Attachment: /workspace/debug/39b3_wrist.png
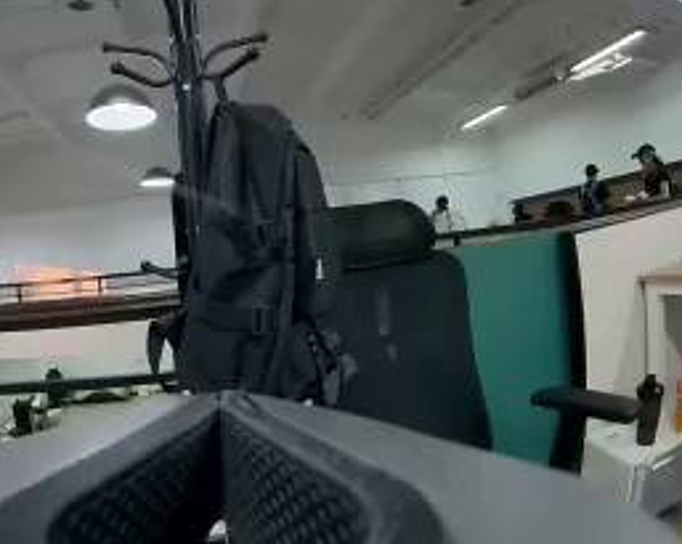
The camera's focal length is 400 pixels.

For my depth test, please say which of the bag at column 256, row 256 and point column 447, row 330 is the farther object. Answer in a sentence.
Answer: Seen from the camera, of the bag at column 256, row 256 and point column 447, row 330 the further one is point column 447, row 330.
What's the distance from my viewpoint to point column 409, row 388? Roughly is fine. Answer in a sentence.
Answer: The estimated depth of point column 409, row 388 from the camera is 97cm.
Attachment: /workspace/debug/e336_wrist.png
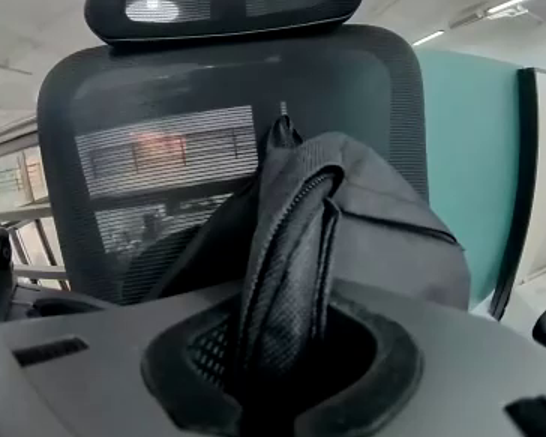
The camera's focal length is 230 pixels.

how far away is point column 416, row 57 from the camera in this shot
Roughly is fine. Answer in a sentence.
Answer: Point column 416, row 57 sits 23cm from the camera.
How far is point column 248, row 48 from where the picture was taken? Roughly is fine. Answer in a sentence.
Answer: Point column 248, row 48 appears at a camera distance of 22cm.
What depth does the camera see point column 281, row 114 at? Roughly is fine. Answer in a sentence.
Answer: Point column 281, row 114 lies at roughly 24cm from the camera.
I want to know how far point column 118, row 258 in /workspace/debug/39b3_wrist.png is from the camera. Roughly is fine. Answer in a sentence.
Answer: The image puts point column 118, row 258 in /workspace/debug/39b3_wrist.png at a depth of 495cm.
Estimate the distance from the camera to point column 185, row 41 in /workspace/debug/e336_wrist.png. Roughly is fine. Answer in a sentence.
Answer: In camera coordinates, point column 185, row 41 in /workspace/debug/e336_wrist.png has a depth of 21cm.
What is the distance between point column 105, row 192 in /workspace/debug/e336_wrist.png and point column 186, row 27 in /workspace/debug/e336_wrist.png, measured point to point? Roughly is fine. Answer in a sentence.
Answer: Taking depth into account, point column 105, row 192 in /workspace/debug/e336_wrist.png and point column 186, row 27 in /workspace/debug/e336_wrist.png are 22cm apart.
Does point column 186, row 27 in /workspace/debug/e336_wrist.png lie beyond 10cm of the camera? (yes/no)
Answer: yes
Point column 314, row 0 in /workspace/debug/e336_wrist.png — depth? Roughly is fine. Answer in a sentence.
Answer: Point column 314, row 0 in /workspace/debug/e336_wrist.png has a depth from the camera of 20cm.
